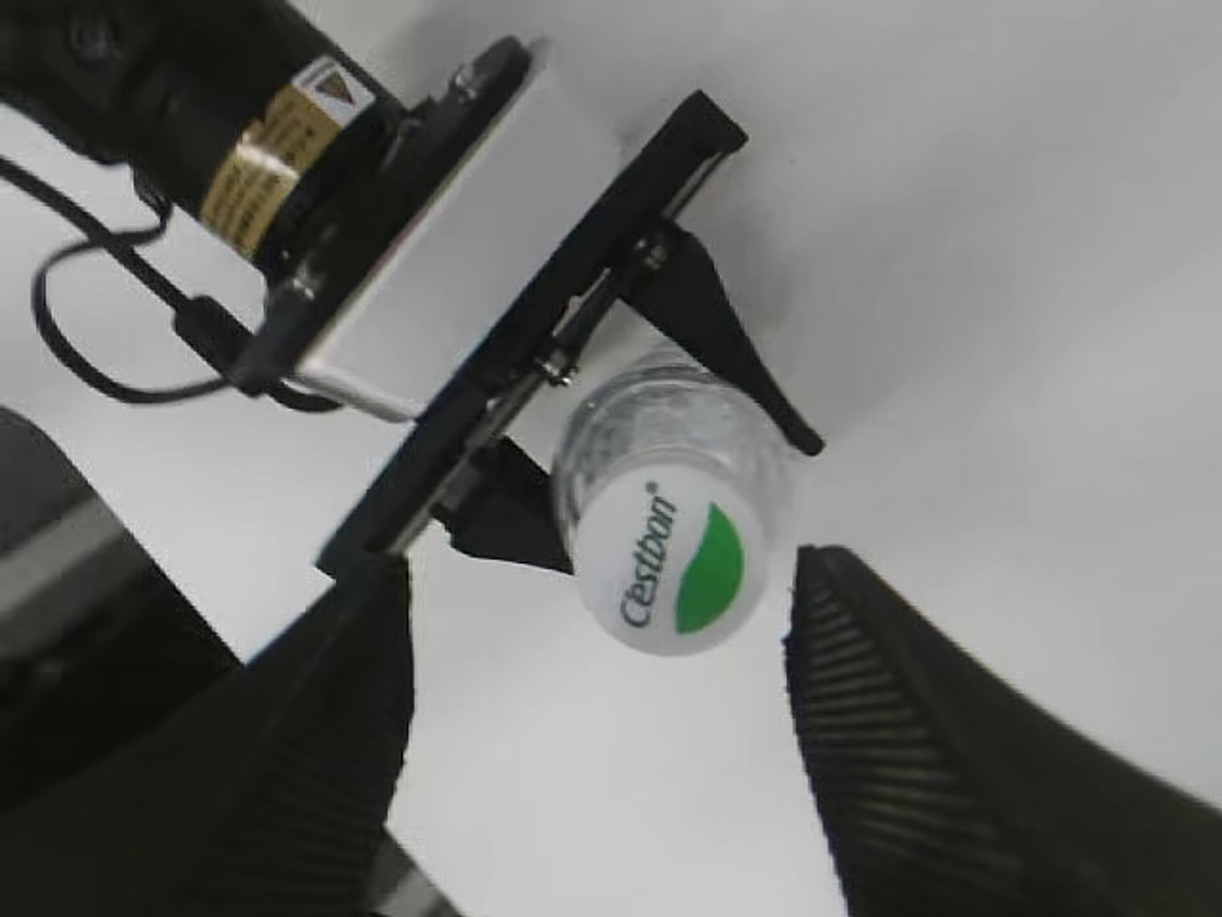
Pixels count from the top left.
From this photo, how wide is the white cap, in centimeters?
Edge to edge, the white cap spans 3.1 centimeters.
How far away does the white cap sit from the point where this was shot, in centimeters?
From where the picture was taken, the white cap is about 14.6 centimeters away.
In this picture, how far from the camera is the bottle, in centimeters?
In this image, the depth of the bottle is roughly 14.8 centimeters.
